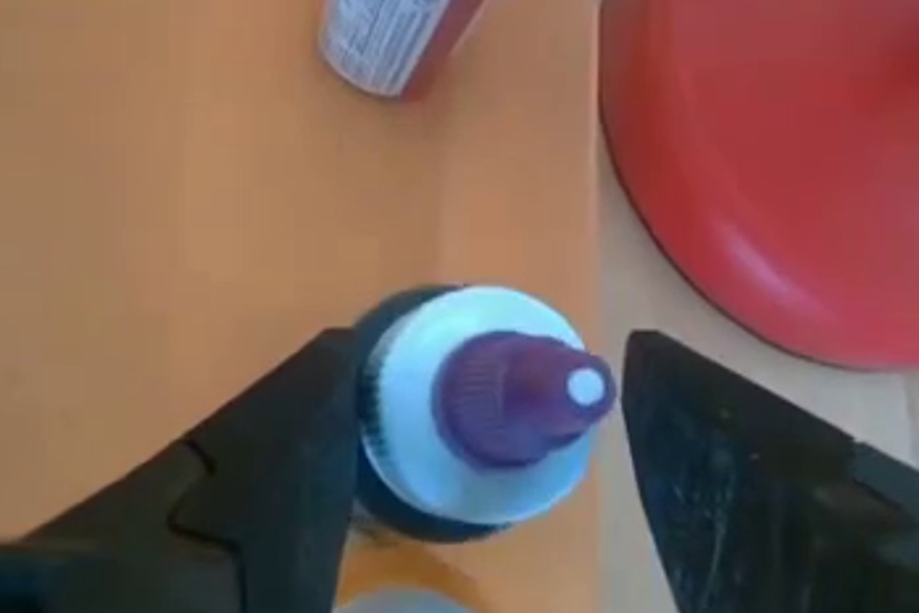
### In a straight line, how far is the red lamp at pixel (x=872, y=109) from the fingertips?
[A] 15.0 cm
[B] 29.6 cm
A

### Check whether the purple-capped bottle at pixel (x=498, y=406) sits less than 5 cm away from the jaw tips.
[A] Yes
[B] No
A

